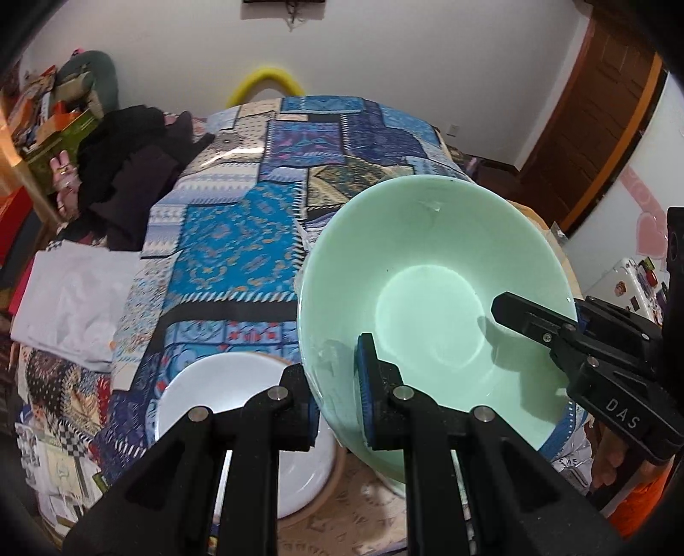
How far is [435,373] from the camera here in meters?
0.13

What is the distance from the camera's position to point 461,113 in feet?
4.81

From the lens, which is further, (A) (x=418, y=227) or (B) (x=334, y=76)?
(B) (x=334, y=76)

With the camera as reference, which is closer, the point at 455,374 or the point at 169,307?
the point at 455,374

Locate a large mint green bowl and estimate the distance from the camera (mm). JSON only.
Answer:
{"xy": [431, 299], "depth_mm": 147}

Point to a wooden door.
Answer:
[599, 107]

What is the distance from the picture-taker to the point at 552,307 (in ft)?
0.38

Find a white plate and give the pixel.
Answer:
(239, 397)

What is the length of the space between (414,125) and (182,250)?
0.72m

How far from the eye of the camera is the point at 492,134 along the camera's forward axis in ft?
5.36

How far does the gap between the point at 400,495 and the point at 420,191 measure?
247 millimetres

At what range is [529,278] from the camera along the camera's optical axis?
129 mm

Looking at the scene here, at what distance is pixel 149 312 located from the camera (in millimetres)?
318

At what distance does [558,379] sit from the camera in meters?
0.10

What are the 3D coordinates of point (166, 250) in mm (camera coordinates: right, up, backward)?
(-334, 49, -413)

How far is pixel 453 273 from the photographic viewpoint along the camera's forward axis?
6.04 inches

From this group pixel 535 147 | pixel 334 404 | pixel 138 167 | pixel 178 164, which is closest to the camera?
pixel 334 404

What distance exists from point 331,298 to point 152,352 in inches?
11.59

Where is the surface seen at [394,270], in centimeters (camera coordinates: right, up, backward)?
(2.9, 0.3, -14.6)

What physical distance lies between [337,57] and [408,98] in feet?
1.73
